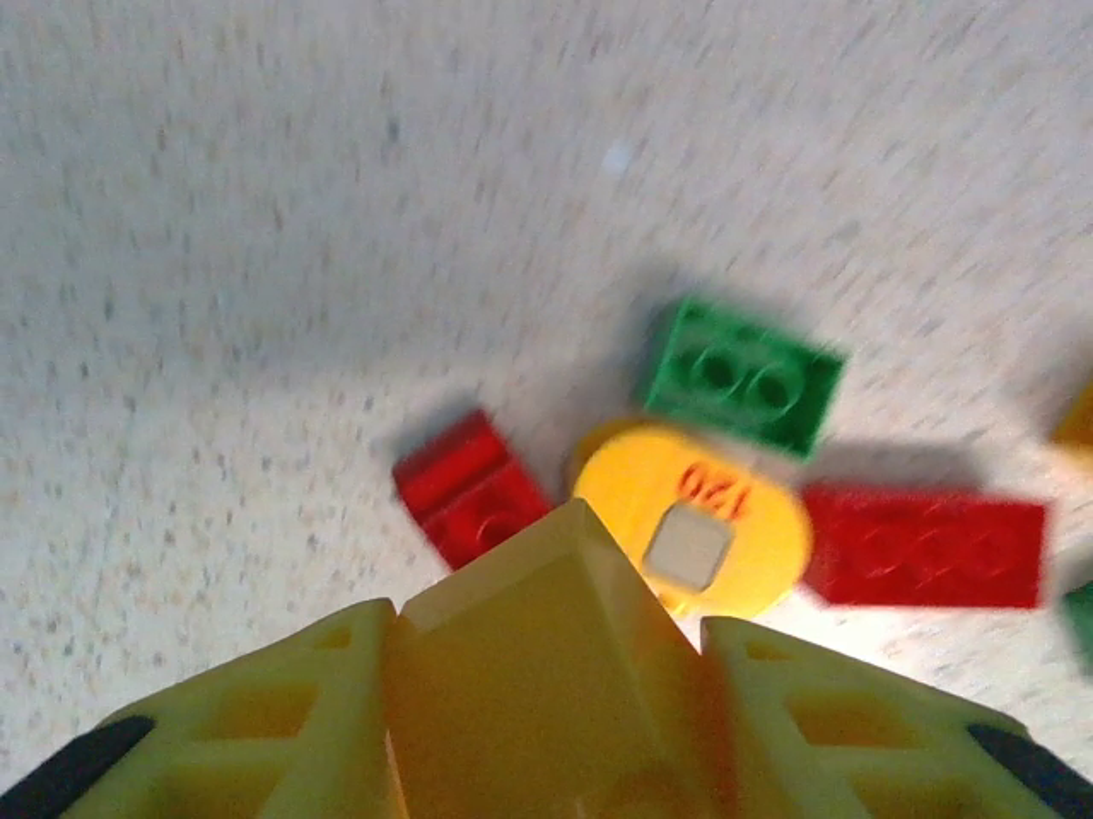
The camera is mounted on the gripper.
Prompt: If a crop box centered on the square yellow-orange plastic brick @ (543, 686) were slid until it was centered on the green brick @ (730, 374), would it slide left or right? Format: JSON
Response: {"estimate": "right"}

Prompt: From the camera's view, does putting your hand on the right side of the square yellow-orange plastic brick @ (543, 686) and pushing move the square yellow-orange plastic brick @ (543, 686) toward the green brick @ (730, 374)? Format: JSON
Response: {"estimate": "no"}

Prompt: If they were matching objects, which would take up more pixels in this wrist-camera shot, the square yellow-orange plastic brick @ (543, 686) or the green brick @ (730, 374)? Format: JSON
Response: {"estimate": "the square yellow-orange plastic brick"}

